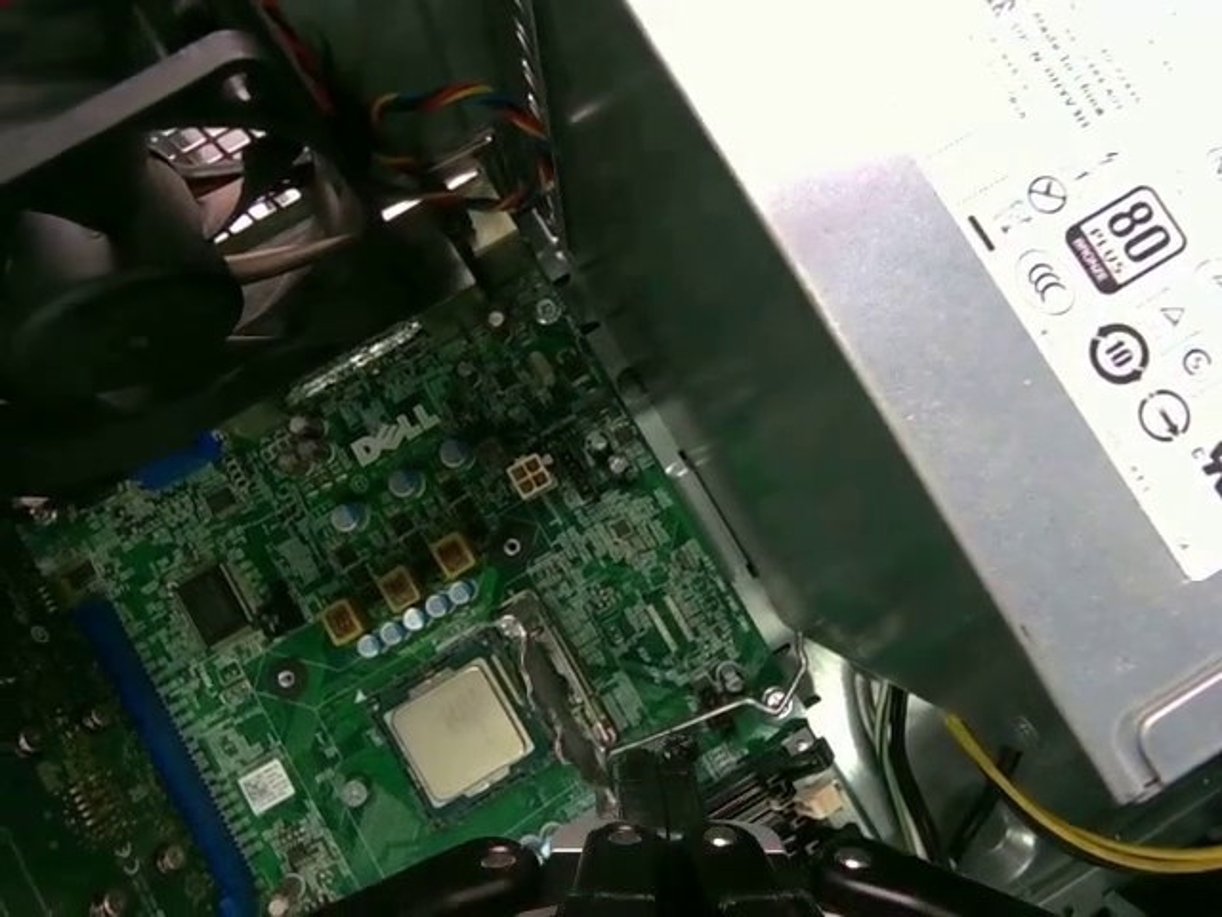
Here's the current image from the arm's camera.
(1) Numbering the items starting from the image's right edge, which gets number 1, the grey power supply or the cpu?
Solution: The grey power supply.
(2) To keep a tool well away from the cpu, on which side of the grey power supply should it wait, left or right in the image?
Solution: Right.
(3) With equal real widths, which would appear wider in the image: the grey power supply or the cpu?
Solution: The grey power supply.
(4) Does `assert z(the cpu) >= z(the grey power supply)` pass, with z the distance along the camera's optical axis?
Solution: Yes.
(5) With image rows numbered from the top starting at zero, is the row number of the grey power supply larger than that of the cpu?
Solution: No.
